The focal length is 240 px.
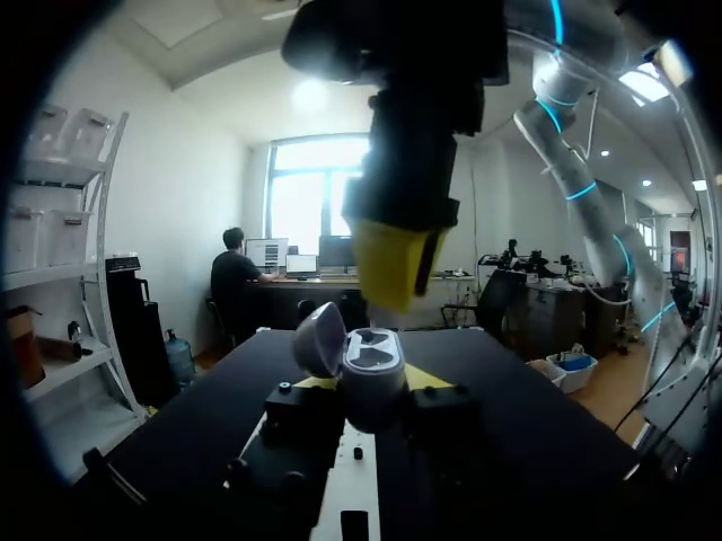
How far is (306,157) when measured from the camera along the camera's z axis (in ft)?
9.25

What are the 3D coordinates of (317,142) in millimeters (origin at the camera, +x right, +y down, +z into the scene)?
(-721, -1774, 2752)

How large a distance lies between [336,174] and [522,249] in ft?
8.71

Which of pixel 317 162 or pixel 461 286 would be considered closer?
pixel 461 286

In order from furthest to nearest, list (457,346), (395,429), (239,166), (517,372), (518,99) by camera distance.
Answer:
(239,166)
(518,99)
(457,346)
(517,372)
(395,429)

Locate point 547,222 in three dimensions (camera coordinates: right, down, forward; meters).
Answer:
(2.495, -0.754, 2.634)

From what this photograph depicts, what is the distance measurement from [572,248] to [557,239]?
0.30m

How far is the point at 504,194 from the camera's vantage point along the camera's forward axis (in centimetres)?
269.8

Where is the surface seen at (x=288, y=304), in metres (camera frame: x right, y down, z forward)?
(-0.814, 0.285, 2.209)

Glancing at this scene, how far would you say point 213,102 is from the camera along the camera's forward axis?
154.2 cm

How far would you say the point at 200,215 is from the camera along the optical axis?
1932 mm

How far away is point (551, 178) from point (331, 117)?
3.15 m

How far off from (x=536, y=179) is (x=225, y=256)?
3.93 m

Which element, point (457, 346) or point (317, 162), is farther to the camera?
point (317, 162)

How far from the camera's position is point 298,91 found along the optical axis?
69.35 inches

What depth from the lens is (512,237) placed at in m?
2.72

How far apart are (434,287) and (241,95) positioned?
2.85 m

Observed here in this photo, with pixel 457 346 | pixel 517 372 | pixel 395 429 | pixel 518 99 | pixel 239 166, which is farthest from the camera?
pixel 239 166

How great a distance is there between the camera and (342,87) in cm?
177.7

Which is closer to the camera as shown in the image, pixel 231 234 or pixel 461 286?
pixel 231 234

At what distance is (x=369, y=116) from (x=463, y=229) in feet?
5.93

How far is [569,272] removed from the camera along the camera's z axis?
72.13 inches

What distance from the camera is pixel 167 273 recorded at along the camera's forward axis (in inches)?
58.68
